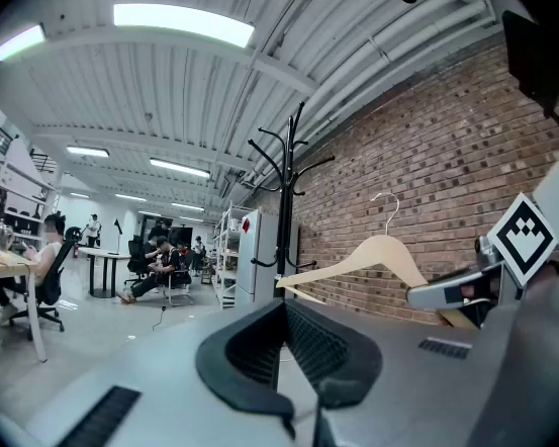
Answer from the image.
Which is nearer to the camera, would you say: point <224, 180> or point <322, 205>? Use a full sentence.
Comparing point <224, 180> and point <322, 205>, the smaller distance from the camera belongs to point <322, 205>.

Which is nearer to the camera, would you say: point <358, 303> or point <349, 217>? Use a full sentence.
Comparing point <358, 303> and point <349, 217>, the smaller distance from the camera belongs to point <358, 303>.

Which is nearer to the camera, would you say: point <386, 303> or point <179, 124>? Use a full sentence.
Comparing point <386, 303> and point <179, 124>, the smaller distance from the camera belongs to point <386, 303>.

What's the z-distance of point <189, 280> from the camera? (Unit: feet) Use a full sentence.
The distance between the camera and point <189, 280> comes out to 8.1 feet.

